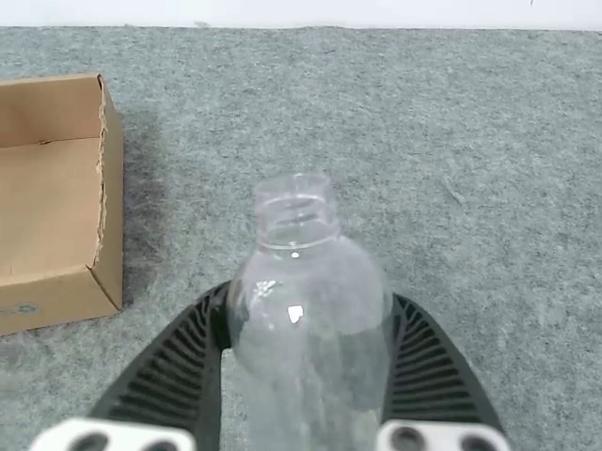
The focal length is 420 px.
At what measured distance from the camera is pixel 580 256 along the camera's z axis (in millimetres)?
278

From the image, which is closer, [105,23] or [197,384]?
[197,384]

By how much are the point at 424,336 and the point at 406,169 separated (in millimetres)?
227

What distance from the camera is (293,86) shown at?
0.373 metres

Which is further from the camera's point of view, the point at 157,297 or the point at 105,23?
the point at 105,23

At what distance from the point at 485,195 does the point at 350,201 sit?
0.098m

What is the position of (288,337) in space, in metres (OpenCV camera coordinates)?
(-0.005, 0.029, 0.110)

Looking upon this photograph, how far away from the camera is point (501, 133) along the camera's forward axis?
0.345 metres

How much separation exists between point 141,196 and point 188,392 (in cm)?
23.3

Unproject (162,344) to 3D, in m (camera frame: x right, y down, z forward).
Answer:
(-0.035, 0.028, 0.101)

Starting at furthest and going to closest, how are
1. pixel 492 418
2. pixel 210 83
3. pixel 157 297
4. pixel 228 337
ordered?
1. pixel 210 83
2. pixel 157 297
3. pixel 228 337
4. pixel 492 418

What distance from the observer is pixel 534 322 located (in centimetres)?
25.0

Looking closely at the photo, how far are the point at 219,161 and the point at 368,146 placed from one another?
11.5 centimetres

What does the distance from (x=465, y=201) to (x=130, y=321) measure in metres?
0.233

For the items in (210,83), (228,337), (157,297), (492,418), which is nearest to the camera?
(492,418)

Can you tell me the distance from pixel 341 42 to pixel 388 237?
0.237m

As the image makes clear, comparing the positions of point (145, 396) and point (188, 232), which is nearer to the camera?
point (145, 396)

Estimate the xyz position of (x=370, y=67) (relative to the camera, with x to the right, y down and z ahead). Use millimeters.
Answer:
(57, -149, 396)

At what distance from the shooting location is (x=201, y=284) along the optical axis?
0.840ft

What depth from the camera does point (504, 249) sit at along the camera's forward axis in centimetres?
27.9

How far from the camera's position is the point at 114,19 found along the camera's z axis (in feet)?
1.457

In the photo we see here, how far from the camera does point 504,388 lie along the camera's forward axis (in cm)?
22.8

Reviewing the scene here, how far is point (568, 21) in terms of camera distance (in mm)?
465
